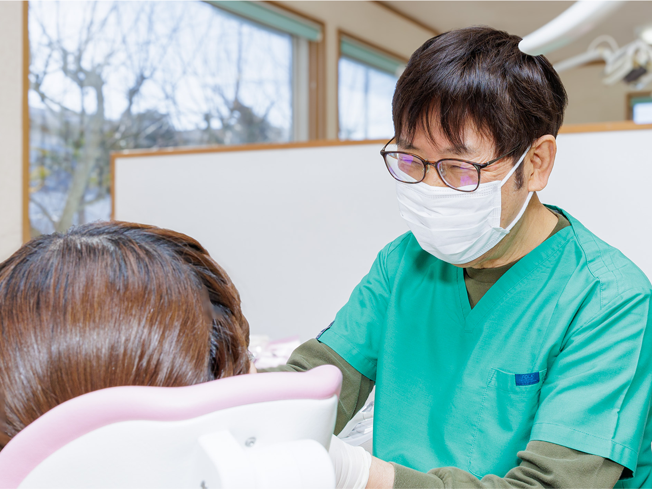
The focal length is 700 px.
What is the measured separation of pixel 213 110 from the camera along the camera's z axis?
11.1 ft

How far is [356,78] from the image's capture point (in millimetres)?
4514

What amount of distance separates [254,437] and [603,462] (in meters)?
0.53

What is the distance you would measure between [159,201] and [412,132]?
1.38m

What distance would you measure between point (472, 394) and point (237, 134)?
2758 mm

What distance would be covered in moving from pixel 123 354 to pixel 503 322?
2.18 feet

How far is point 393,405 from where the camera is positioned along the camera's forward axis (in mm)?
1102

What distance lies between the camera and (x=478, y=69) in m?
0.91

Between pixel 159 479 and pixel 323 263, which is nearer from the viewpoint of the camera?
pixel 159 479

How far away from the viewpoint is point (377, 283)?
3.82 ft

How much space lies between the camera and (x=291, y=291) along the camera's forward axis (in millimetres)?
1991

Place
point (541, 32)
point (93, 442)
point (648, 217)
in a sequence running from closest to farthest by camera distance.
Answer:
1. point (93, 442)
2. point (541, 32)
3. point (648, 217)

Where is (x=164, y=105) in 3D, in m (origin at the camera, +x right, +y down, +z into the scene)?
(-0.72, -0.61, 3.06)

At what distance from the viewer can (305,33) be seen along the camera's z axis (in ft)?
12.6

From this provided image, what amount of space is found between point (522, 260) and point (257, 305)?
1.15 metres

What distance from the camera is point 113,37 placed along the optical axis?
2.75m

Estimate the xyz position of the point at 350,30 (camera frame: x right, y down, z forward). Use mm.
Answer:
(151, -1305, 4254)

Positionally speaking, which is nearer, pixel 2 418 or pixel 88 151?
pixel 2 418

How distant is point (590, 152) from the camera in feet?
5.14

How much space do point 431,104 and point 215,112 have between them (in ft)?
8.55

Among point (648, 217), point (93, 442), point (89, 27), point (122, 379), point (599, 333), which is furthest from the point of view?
point (89, 27)

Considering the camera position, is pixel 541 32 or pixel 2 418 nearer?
pixel 2 418

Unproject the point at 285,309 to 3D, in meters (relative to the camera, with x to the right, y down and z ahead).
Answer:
(-0.12, 0.19, 2.01)
